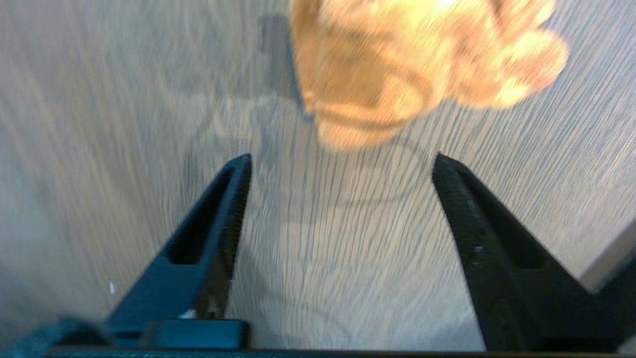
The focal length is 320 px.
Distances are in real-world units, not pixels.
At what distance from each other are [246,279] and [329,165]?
0.192 m

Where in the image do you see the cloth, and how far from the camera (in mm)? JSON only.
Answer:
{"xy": [417, 65], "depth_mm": 205}

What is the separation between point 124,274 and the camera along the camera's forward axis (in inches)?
15.22

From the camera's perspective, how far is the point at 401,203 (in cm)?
31.8

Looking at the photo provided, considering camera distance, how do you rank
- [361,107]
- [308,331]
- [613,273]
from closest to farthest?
1. [361,107]
2. [613,273]
3. [308,331]

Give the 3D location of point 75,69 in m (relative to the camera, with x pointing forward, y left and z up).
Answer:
(0.245, 0.187, 0.084)

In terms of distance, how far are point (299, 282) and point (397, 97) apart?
0.261 metres

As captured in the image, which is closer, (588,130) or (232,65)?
(232,65)

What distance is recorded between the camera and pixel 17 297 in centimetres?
42.0

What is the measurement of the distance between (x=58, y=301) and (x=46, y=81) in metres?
0.325

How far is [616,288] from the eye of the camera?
33.9 cm

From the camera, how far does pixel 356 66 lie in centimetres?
20.8

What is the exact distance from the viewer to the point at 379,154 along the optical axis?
0.938 feet

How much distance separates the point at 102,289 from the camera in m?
0.405

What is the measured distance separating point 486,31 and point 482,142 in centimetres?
10.7

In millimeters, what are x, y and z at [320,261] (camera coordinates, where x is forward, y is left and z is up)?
(367, -4, -96)

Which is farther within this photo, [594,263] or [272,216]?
[594,263]

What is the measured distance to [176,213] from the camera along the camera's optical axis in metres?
0.328
